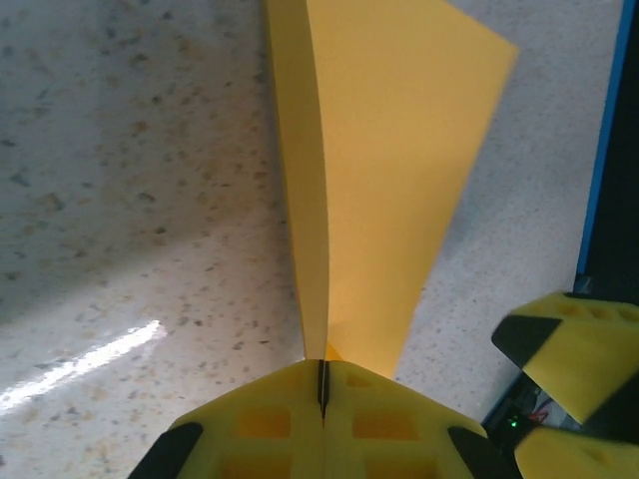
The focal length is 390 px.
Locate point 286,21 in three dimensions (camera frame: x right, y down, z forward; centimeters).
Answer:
(-1.1, -7.2, 12.8)

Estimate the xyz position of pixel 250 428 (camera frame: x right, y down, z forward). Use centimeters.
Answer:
(-1.3, 3.5, 7.1)

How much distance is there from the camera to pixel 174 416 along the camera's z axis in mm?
133

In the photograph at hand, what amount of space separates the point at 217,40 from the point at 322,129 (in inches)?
2.02

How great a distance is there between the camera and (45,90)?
0.293 feet

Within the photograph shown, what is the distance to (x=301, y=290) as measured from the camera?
16.1cm

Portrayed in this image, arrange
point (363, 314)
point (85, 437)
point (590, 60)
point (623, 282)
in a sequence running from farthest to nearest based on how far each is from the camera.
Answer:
point (623, 282) → point (590, 60) → point (363, 314) → point (85, 437)

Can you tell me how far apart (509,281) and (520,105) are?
14.7 centimetres

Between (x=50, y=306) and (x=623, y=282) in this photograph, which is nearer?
(x=50, y=306)

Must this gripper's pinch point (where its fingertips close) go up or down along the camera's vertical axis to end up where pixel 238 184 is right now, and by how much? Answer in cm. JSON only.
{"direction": "up", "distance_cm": 5.3}

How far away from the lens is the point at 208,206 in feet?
0.408

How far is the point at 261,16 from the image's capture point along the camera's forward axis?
122 mm

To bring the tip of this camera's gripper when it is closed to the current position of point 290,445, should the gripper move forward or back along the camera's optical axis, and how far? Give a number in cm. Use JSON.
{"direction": "back", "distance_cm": 3.5}

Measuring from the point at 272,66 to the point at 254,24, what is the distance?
0.044ft

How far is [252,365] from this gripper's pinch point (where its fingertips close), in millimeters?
67

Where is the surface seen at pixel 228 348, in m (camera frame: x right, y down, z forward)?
(-0.033, 0.040, 0.142)

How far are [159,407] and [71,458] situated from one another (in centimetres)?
2.6

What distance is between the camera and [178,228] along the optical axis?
0.391ft

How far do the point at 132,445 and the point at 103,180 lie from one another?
0.280 ft

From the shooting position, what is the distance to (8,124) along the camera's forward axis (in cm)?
8.6

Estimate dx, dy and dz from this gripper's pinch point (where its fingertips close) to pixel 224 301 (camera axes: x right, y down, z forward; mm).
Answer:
(-35, -12, 44)

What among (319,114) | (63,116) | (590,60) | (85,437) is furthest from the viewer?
(590,60)

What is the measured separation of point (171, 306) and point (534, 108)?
0.295 meters

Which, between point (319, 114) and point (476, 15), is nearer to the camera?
point (319, 114)

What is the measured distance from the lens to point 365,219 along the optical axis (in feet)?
0.597

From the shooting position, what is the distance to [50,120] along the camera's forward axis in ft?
0.299
